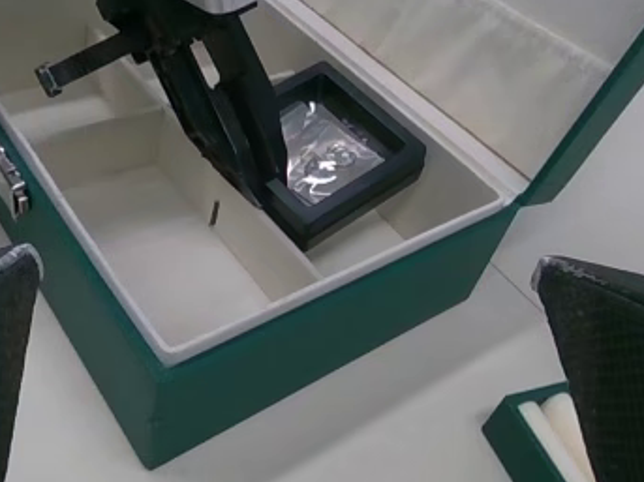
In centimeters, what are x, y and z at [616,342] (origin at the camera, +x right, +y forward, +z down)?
(3.3, 8.8, 1.2)

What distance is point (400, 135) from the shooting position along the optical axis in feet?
1.08

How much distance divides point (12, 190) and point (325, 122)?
0.493 feet

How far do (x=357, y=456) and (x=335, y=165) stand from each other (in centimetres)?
12.2

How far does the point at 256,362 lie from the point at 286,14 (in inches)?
7.61

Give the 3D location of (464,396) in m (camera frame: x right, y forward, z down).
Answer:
(0.058, 0.317, 0.065)

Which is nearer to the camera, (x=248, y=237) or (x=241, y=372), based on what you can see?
(x=241, y=372)

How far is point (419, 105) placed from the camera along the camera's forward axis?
0.34 m

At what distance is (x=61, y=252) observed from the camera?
9.64 inches

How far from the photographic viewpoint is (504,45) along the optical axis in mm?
324

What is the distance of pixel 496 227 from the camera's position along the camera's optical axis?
307 mm

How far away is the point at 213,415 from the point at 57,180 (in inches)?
5.00

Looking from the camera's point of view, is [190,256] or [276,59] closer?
[190,256]

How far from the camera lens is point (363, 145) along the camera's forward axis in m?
0.34

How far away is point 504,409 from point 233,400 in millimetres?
106

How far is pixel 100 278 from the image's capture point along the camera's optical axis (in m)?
0.23

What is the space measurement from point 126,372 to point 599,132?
0.21 m

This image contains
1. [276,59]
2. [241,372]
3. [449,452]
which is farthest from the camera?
[276,59]

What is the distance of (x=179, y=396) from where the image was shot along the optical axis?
227 millimetres

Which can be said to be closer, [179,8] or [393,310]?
[179,8]

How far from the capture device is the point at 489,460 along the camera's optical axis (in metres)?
0.30

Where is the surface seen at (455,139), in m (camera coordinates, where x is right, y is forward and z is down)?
(0.058, 0.335, -0.045)

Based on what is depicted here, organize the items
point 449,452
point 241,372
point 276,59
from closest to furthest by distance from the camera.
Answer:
point 241,372, point 449,452, point 276,59
